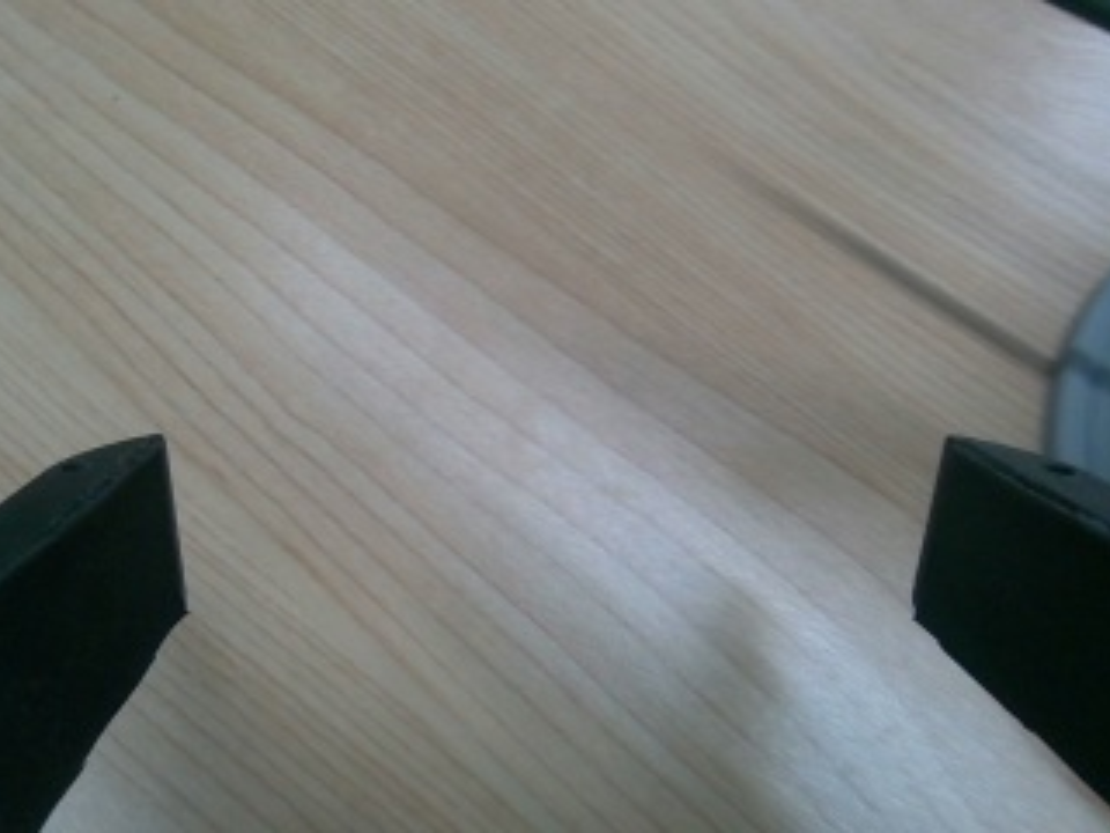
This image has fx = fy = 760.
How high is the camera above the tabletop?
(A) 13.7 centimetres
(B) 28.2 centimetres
(A) 13.7 centimetres
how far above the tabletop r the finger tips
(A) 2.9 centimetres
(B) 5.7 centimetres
(A) 2.9 centimetres
